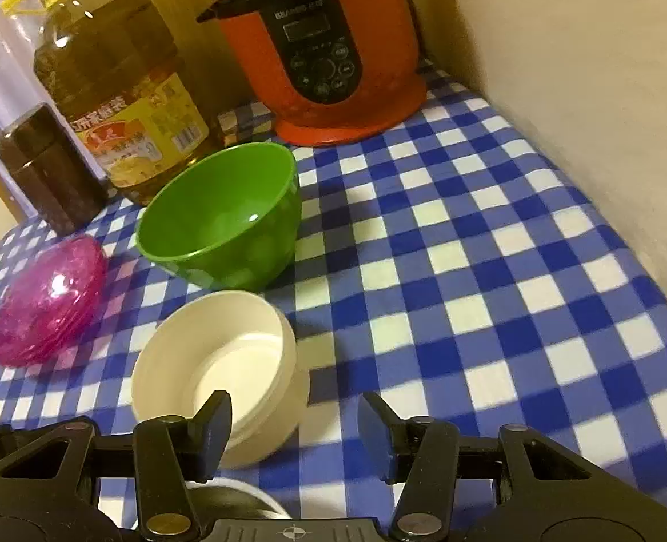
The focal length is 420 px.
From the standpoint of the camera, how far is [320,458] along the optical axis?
0.24 m

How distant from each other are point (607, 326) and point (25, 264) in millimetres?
747

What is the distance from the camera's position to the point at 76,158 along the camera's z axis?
545 millimetres

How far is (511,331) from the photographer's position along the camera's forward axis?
26.1cm

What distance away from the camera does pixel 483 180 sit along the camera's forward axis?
369mm

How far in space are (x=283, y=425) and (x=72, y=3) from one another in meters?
0.50

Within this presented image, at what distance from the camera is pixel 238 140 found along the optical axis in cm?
57.8

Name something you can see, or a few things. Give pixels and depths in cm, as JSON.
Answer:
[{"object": "white bowl", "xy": [218, 361], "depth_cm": 31.3}, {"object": "green bowl", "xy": [226, 218], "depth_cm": 40.7}]

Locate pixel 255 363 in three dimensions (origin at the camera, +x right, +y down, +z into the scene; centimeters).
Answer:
(-5.7, 6.7, 30.3)

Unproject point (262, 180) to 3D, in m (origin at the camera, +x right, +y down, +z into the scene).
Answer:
(-0.065, -0.084, 0.387)

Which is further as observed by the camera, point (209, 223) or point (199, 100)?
point (199, 100)

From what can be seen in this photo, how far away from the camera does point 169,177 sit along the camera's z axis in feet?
1.63

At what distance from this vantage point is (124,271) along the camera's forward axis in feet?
1.46

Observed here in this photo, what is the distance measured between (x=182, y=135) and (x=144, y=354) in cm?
30.8

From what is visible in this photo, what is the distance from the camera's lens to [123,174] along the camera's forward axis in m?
0.48

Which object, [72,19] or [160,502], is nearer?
[160,502]

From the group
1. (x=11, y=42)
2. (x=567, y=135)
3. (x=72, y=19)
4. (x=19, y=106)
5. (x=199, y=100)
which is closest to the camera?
(x=567, y=135)

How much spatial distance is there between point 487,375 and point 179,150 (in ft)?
1.40
